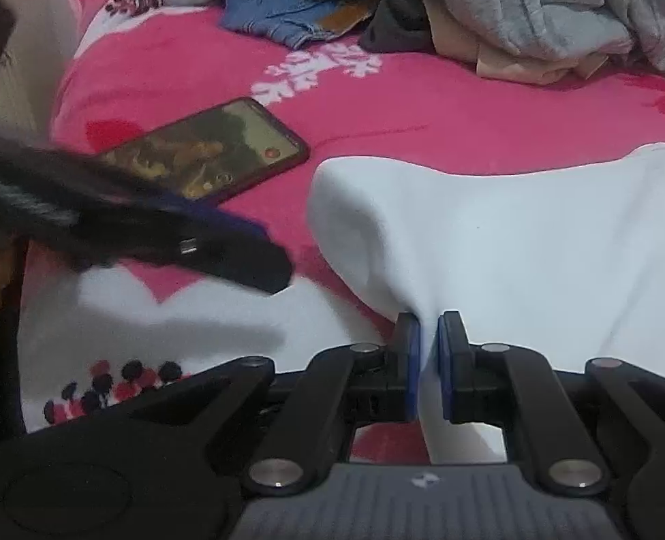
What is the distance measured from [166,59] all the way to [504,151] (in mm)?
297

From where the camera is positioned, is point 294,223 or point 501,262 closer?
point 501,262

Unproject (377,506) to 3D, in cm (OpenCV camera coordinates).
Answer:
(0.4, 2.8, 5.5)

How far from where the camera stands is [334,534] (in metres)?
0.051

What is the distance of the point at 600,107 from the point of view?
1.202 feet

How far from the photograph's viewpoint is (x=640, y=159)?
26.9 centimetres

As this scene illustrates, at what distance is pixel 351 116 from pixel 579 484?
1.045 feet

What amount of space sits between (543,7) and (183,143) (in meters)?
0.306

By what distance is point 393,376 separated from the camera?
0.096 meters

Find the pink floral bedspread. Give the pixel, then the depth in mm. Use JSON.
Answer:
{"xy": [484, 117], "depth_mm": 345}

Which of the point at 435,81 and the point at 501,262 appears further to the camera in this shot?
the point at 435,81

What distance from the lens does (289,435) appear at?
70 millimetres

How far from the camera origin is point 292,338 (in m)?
0.219

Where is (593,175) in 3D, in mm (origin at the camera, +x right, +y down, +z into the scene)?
(144, -51, 253)

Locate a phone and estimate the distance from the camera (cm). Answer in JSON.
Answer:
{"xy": [205, 154], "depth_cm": 29.9}

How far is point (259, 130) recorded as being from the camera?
1.048 feet

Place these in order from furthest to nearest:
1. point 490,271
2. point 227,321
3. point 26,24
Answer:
point 26,24
point 227,321
point 490,271

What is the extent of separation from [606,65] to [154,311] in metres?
0.465

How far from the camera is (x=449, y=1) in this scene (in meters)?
0.377
